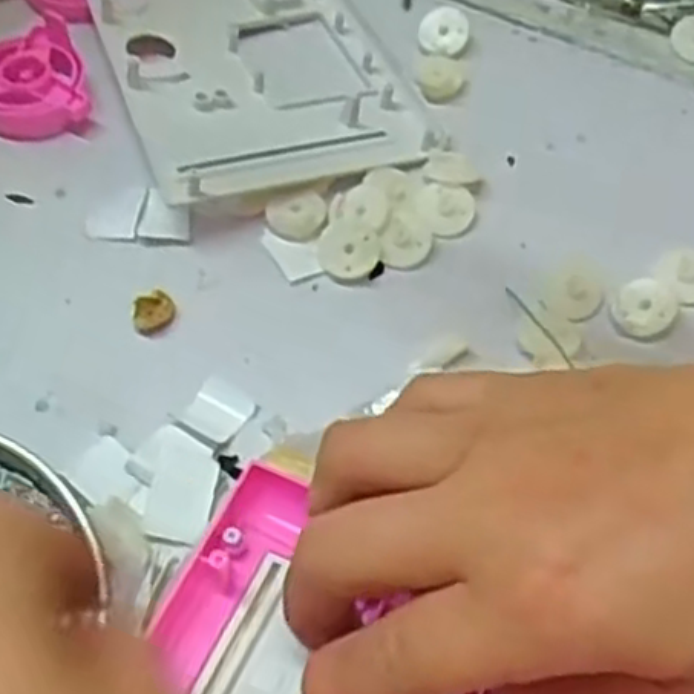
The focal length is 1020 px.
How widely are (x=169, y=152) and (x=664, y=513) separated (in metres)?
0.255

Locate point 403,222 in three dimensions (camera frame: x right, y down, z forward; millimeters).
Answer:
(22, -48, 395)

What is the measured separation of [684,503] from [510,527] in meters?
0.036

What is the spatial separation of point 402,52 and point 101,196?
147 mm

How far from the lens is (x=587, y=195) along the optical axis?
0.417 meters

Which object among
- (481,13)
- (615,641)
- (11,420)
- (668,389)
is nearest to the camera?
(615,641)

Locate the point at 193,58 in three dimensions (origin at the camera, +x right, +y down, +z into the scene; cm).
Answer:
(-6.5, -12.3, 43.7)

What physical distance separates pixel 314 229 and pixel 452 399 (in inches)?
6.06

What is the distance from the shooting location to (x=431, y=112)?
1.413 feet

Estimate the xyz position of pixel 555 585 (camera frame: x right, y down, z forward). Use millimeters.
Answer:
(42, 49, 208)

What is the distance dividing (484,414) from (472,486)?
0.024 meters

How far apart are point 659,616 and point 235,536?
121 mm

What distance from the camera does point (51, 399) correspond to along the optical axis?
1.153 feet

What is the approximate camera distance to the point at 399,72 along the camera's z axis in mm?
439

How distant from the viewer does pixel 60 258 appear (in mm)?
386

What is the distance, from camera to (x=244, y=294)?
38.1 cm

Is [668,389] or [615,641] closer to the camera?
[615,641]

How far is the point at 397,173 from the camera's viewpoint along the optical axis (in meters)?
0.411

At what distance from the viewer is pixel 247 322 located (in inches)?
14.71

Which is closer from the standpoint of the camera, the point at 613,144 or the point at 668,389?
the point at 668,389

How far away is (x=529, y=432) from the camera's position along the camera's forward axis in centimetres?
23.4

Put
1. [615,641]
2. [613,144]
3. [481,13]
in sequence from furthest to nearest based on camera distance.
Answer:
1. [481,13]
2. [613,144]
3. [615,641]

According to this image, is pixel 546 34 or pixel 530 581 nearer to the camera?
pixel 530 581
